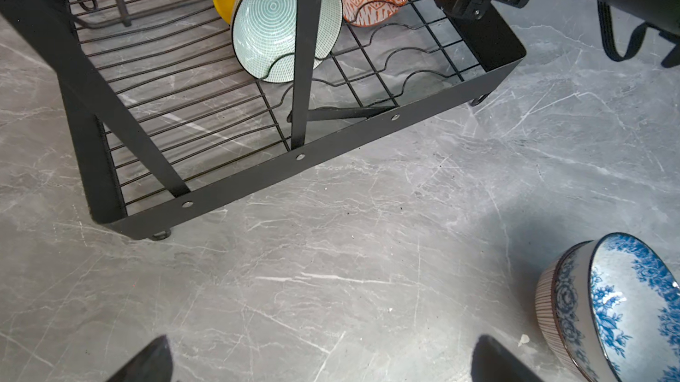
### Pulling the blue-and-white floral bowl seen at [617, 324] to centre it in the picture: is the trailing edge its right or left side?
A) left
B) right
B) right

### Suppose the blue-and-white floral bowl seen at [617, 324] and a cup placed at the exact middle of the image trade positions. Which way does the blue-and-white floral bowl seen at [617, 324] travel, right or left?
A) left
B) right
A) left

